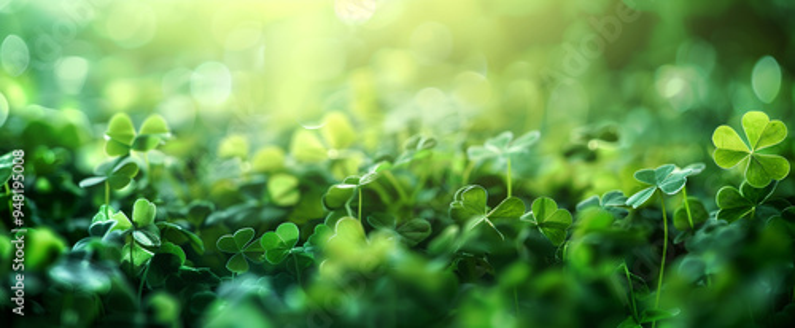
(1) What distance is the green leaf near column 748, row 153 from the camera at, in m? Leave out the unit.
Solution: 0.238
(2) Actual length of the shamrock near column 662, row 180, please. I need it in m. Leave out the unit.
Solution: 0.026
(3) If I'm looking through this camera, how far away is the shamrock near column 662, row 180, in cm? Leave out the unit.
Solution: 23.9
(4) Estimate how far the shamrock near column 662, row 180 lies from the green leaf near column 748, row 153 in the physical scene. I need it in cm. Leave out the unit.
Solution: 2.7
